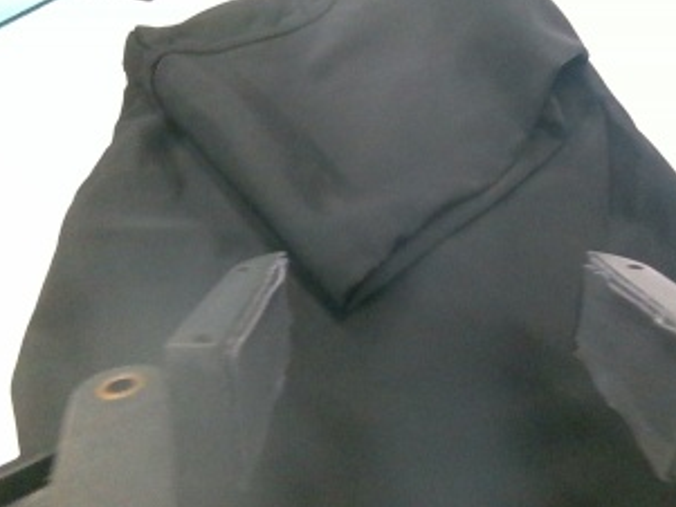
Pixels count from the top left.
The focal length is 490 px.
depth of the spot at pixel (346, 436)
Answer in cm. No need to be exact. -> Around 13 cm
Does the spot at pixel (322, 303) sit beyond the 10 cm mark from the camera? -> Yes
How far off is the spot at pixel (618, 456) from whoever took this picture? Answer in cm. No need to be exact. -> Around 11 cm
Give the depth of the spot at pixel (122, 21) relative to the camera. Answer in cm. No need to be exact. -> Around 28 cm
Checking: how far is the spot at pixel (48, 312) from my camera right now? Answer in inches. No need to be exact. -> Around 7 in
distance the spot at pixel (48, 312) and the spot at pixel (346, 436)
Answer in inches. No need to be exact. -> Around 4 in
